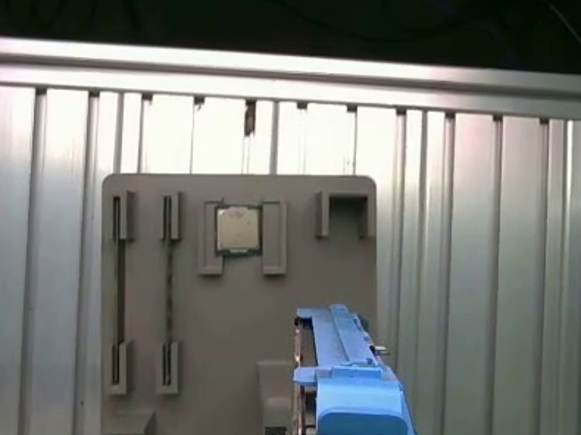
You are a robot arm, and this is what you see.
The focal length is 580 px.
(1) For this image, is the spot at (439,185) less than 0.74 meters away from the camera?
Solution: Yes.
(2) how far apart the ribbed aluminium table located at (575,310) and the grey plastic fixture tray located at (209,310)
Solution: 0.296 meters.
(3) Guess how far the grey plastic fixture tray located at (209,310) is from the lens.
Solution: 0.439 meters.
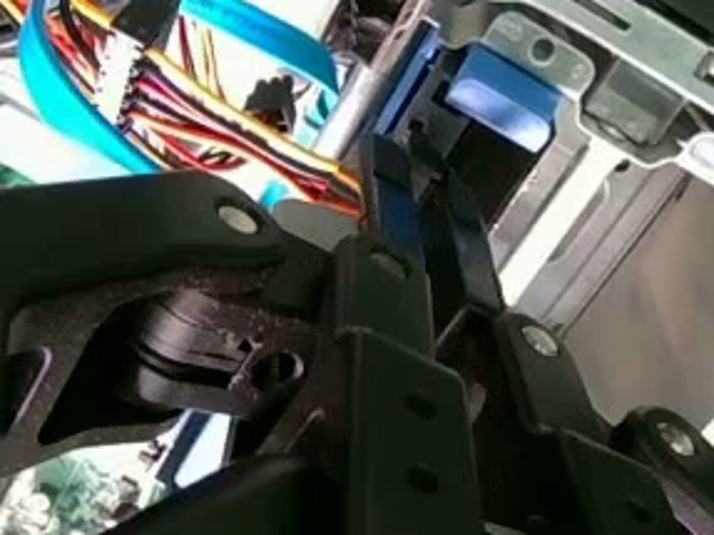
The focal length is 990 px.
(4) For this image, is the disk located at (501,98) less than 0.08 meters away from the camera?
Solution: No.
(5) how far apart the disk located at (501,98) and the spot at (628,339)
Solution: 0.153 meters.
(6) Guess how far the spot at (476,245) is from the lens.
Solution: 0.142 meters.
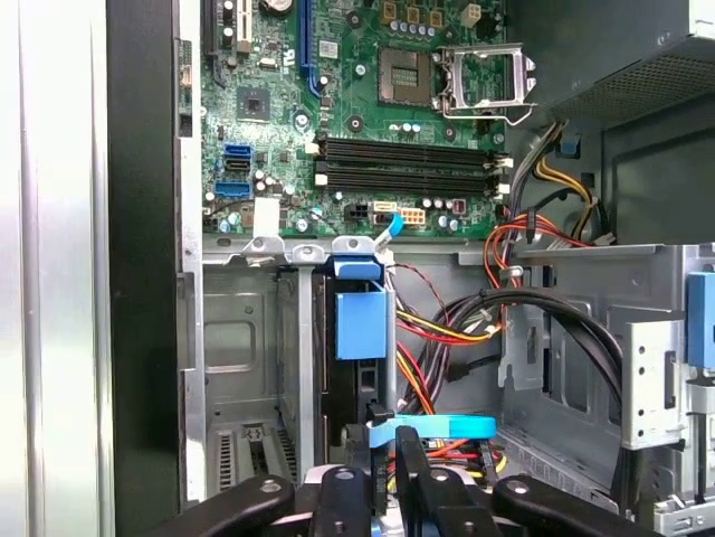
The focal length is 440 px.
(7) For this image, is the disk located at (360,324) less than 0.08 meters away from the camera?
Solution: No.
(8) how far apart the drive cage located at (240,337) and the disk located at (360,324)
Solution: 0.162 meters.
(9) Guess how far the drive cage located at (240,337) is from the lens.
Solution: 0.309 meters.
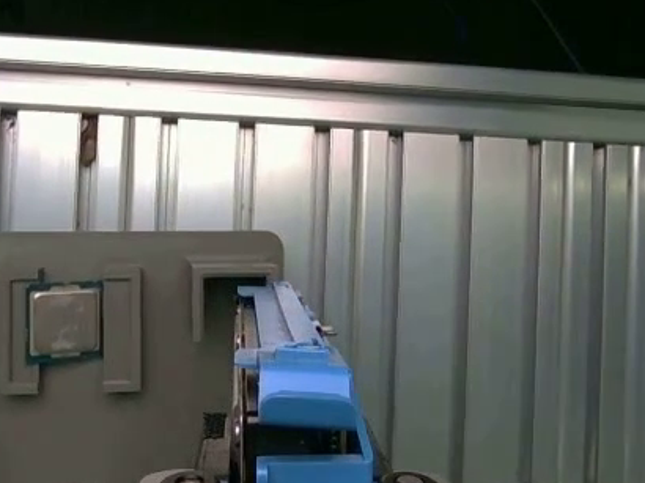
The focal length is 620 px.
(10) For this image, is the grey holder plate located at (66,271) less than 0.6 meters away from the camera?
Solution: Yes.
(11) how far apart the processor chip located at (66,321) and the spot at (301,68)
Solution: 0.173 meters.
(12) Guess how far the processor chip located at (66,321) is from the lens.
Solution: 0.286 meters.
